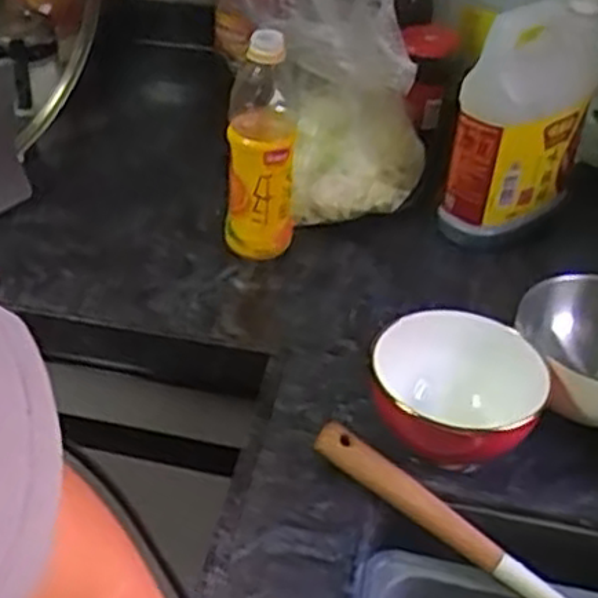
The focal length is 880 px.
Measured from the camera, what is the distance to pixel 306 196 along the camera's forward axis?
88.4 centimetres

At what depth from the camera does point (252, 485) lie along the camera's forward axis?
2.045ft

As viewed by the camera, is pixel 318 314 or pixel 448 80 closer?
pixel 318 314

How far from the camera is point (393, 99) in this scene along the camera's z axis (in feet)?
2.847

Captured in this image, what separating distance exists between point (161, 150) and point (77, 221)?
0.545 feet

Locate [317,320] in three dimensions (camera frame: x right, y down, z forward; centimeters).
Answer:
(1.6, 1.9, 78.1)

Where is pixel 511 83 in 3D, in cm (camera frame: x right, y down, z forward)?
(19.8, -20.1, 83.6)

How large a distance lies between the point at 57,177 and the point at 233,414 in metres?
0.337

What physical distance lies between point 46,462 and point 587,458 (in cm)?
50.9

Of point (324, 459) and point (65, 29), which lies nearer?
point (324, 459)

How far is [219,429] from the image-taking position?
2.742 feet

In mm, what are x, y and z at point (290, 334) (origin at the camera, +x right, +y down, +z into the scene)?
(-8, 30, 762)

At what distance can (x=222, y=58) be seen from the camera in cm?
119.0

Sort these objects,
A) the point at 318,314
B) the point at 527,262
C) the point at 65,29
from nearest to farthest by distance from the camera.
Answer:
the point at 318,314 < the point at 527,262 < the point at 65,29

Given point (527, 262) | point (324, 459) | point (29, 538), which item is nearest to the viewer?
point (29, 538)

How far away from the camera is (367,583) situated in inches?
22.93

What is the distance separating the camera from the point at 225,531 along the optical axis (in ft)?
1.913

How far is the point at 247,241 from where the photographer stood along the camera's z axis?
0.829 metres

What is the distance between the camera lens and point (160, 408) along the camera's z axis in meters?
0.833

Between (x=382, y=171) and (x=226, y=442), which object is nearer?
(x=226, y=442)

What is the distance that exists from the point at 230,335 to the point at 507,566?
11.02 inches

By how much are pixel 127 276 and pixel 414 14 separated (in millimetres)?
601

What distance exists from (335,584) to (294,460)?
4.06 inches
